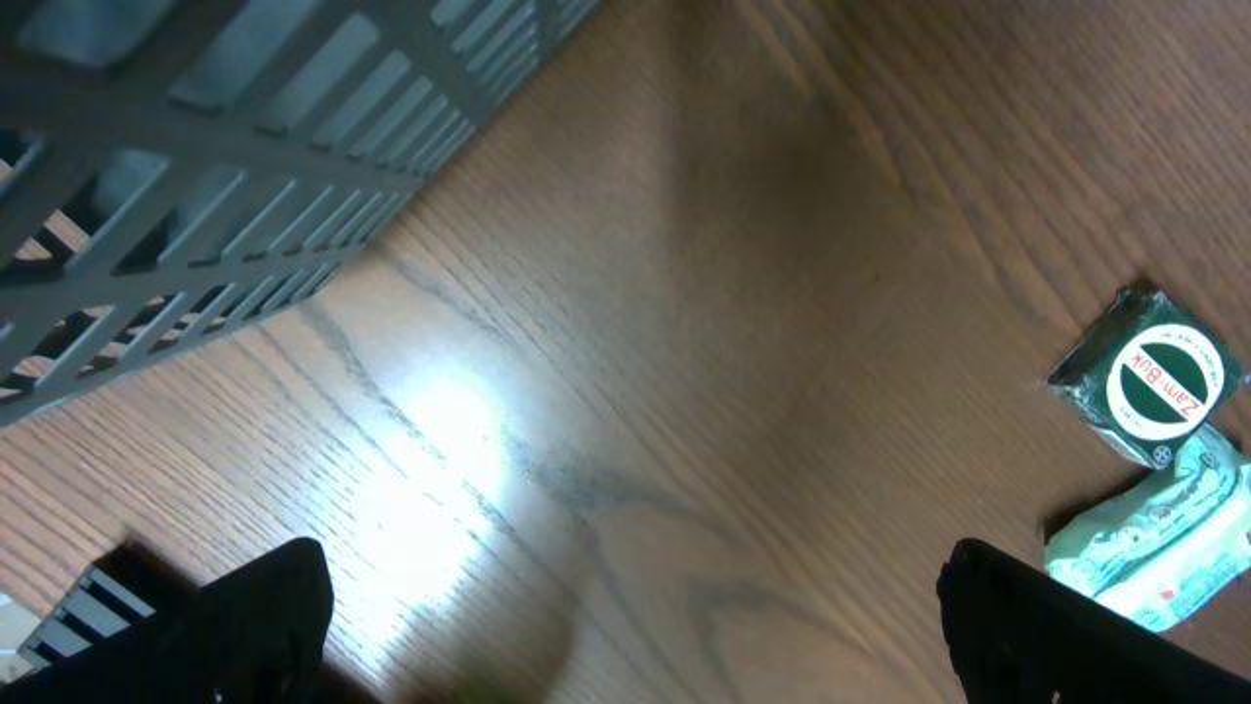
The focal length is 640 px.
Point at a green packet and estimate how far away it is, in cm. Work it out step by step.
Pixel: (1148, 554)
Endpoints: (1129, 491), (1207, 599)
Apparent size = √((1207 - 1129)² + (599 - 491)²) = 133 px
Real size ≈ 6.3 cm
Distance from the camera = focal length · real size / apparent size = 640 · 6.3 / 133 = 30.3 cm
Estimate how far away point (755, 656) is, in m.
0.339
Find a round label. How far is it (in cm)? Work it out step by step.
Pixel: (1165, 378)
Endpoints: (1121, 425), (1207, 340)
Apparent size = √((1207 - 1121)² + (425 - 340)²) = 121 px
Real size ≈ 5.5 cm
Distance from the camera = focal length · real size / apparent size = 640 · 5.5 / 121 = 29.1 cm
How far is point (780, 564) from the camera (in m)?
0.331
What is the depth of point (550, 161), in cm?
29.5
